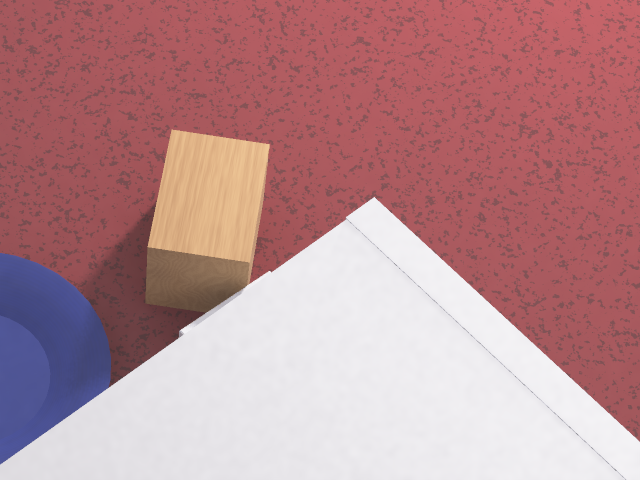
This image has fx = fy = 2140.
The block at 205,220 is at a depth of 119 centimeters.
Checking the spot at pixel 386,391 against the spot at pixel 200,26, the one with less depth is the spot at pixel 386,391.
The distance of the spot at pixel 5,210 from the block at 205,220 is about 14 centimeters.
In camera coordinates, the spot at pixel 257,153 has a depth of 122 centimeters.
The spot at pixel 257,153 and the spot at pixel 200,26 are 16 centimeters apart.
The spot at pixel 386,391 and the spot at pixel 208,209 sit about 54 centimeters from each other.
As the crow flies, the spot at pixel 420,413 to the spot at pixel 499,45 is 72 centimeters.
